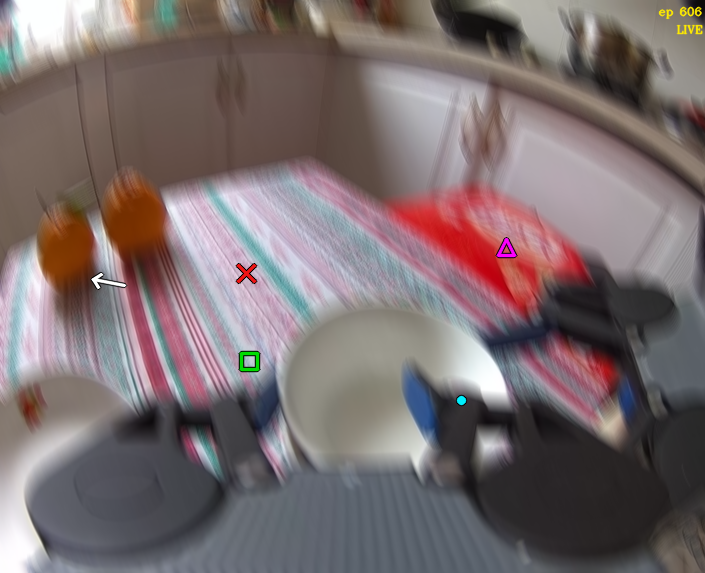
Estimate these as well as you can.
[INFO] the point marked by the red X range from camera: 0.34 metres
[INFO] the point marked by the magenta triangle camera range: 0.48 metres
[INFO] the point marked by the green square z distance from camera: 0.26 metres
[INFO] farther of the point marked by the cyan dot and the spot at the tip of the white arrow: the spot at the tip of the white arrow
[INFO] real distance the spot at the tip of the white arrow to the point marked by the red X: 0.19 metres
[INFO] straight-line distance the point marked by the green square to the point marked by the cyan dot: 0.20 metres
